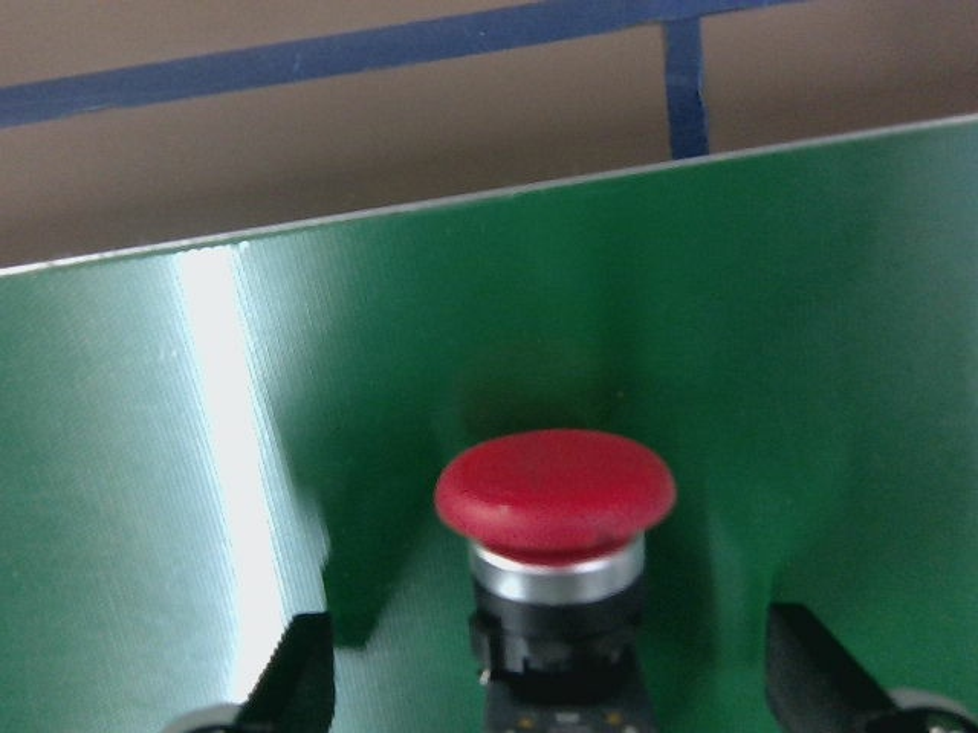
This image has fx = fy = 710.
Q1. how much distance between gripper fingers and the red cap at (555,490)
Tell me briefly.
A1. The straight-line distance between the gripper tips and the red cap at (555,490) is 0.058m.

